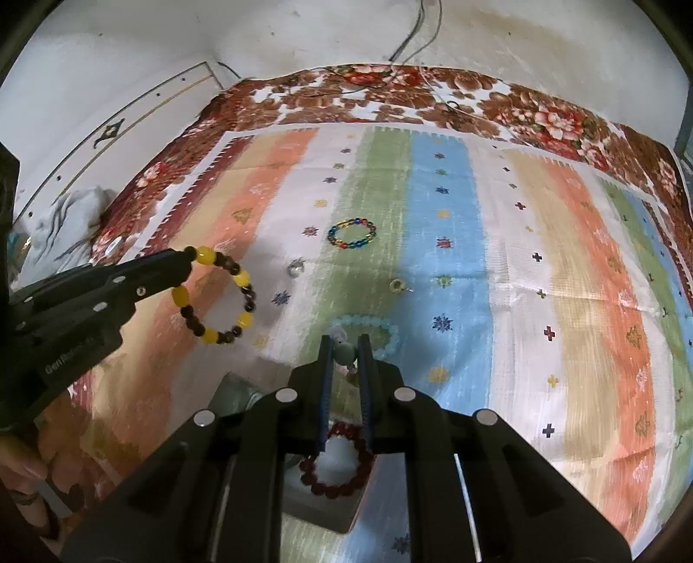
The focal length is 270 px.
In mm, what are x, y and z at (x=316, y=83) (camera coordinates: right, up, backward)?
(-106, 699, -752)

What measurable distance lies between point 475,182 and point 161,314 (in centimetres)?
55.4

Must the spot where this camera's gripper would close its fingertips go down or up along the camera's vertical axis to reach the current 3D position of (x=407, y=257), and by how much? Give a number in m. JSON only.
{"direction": "up", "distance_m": 0.066}

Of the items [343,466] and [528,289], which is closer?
[343,466]

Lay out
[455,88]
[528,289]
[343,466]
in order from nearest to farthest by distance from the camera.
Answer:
[343,466]
[528,289]
[455,88]

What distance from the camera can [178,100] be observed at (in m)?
0.714

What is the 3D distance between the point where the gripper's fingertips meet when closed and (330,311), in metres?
0.175

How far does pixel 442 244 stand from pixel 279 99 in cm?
76.0

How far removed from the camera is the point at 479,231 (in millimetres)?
346

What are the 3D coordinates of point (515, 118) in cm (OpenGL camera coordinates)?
(49.3, 47.3, -55.5)

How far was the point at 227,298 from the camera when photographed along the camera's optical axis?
32.7 cm

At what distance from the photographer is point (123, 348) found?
286 millimetres

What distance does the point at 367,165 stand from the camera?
464 millimetres

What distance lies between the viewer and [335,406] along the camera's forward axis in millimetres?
243

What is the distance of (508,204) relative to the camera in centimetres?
37.4

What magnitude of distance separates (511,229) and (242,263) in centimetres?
40.2

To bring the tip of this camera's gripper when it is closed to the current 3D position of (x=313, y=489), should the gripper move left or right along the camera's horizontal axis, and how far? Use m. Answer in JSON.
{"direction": "left", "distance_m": 0.031}

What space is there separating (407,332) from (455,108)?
27.11 inches

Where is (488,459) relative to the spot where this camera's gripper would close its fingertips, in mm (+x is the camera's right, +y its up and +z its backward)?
(32, -6, 84)

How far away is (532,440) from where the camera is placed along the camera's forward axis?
186mm

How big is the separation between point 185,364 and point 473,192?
49.5 centimetres

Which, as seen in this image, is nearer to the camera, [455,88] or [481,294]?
[481,294]

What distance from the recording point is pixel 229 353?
0.915 feet

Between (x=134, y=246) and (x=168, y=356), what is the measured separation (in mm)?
315

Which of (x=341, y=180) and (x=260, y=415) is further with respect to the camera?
(x=341, y=180)

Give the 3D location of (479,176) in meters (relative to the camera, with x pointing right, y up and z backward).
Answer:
(0.245, 0.193, -0.422)

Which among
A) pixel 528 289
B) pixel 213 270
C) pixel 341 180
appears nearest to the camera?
pixel 528 289
